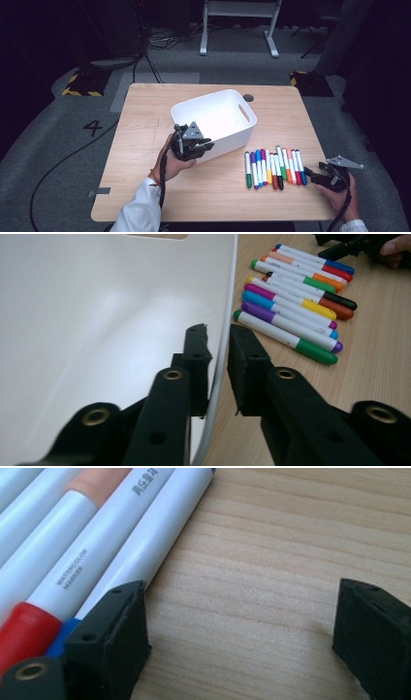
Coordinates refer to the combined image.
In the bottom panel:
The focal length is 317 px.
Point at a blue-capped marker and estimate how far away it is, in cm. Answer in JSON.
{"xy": [153, 535], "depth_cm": 11.1}
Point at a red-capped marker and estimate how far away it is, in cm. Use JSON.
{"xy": [102, 541], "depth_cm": 10.9}
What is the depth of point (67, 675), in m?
0.063
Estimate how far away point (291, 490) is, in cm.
14.1
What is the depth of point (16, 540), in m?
0.111
